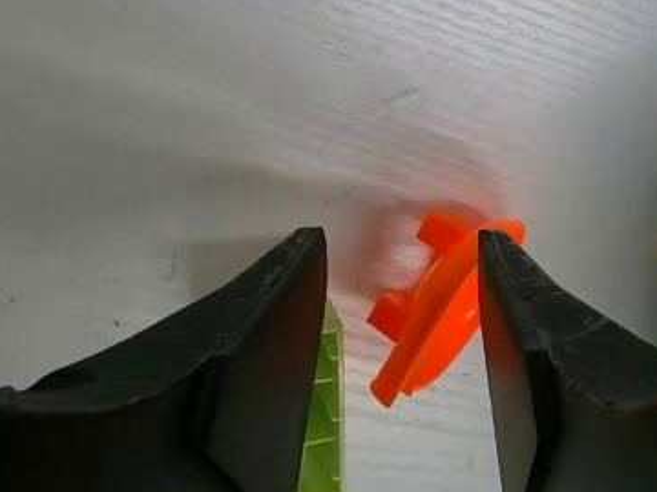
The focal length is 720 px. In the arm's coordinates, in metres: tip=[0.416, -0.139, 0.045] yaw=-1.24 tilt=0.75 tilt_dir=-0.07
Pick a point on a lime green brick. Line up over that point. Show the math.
Lime green brick: pixel (320, 480)
Spot straight below the gripper: (360, 208)
Gap right in the picture: about -0.016 m
Gap up in the picture: about -0.062 m
Picture right, in the arm's axes = (cos(yaw), sin(yaw)) = (cos(-1.24), sin(-1.24)) = (0.325, -0.946)
Picture up, in the arm's axes = (-sin(yaw), cos(yaw)) = (0.946, 0.325)
Move = gap right * picture right + gap up * picture up = -0.016 * (0.325, -0.946) + (-0.062) * (0.946, 0.325) = (-0.064, -0.005) m
New position = tip + move = (0.416, -0.139) + (-0.064, -0.005) = (0.352, -0.144) m
Distance to move = sqrt((-0.064)^2 + (-0.005)^2) = 0.064 m
Lined up before moving (within 0.02 m)? 0.064 >= 0.02, so no
